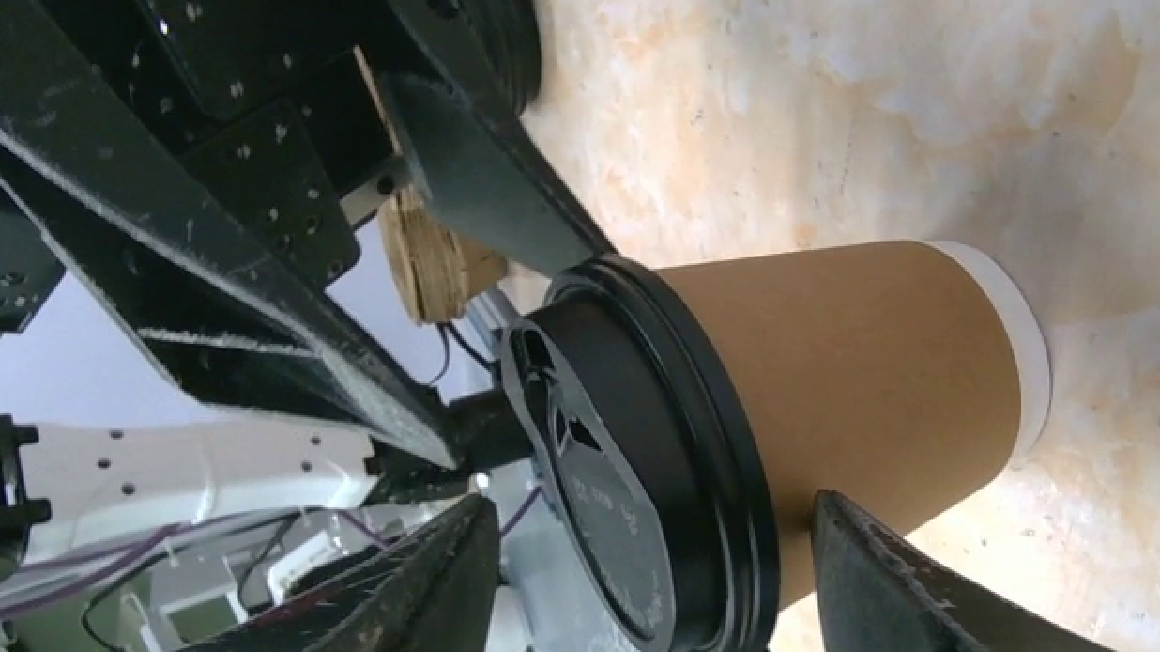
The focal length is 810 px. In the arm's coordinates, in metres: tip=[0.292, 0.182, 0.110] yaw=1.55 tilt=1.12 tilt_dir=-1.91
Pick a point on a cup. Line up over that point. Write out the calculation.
Cup: at (866, 380)
Going straight down, the gripper lands at: (654, 506)
Error right in the picture ≈ 0.001 m
Error up in the picture ≈ 0.015 m
Picture right, in the arm's axes = (cos(yaw), sin(yaw)) = (cos(1.55), sin(1.55)) = (0.021, 1.000)
Picture up, in the arm's axes = (-sin(yaw), cos(yaw)) = (-1.000, 0.021)
Move = error right × picture right + error up × picture up = 0.001 × (0.021, 1.000) + 0.015 × (-1.000, 0.021) = (-0.015, 0.001) m
Goal = tip + move = (0.292, 0.182) + (-0.015, 0.001) = (0.277, 0.183) m
Distance to move = √((-0.015)² + 0.001²) = 0.015 m
Lined up to begin with (within 0.02 m)? 0.015 < 0.02, so yes
